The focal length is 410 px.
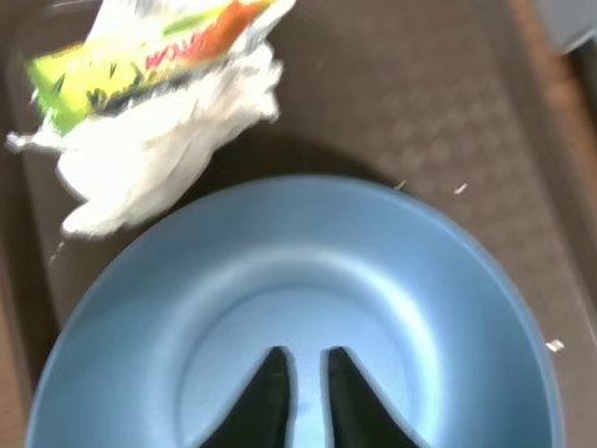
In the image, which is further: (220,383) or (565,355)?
(565,355)

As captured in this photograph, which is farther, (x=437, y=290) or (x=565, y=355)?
(x=565, y=355)

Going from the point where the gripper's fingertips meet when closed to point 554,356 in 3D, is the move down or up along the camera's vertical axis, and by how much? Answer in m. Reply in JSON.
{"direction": "down", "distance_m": 0.040}

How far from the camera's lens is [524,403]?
0.171 m

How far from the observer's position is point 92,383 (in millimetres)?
165

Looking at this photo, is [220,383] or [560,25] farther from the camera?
[560,25]

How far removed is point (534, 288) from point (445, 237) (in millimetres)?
88

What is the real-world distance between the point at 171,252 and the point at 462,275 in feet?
0.429

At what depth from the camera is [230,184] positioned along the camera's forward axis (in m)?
0.213

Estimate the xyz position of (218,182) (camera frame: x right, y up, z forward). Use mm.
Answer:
(-42, 22, 212)

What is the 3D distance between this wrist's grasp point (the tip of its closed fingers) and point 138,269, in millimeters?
101

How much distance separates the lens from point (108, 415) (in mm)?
169

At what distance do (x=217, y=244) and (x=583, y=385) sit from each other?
214mm

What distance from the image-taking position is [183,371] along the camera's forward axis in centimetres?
19.0

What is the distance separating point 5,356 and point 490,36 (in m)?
0.321

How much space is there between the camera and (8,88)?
0.205 m

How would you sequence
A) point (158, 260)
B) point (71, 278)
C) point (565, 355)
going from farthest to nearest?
point (565, 355) > point (71, 278) > point (158, 260)

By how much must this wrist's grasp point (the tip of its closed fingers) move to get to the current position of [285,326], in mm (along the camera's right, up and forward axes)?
(-7, -17, 106)

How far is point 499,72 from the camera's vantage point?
9.82 inches

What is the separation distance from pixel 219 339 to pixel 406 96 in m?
0.171

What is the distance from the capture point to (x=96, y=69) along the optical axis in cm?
18.3

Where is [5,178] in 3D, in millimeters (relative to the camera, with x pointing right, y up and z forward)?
(-143, 22, 196)

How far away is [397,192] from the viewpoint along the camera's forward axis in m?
0.225

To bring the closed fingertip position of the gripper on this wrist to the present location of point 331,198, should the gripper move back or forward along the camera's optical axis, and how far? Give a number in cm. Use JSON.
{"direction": "forward", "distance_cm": 8.9}

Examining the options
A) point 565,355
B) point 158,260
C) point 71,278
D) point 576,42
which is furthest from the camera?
point 576,42

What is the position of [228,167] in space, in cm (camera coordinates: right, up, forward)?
(-3.7, 3.0, 21.4)

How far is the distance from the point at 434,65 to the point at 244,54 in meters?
0.120
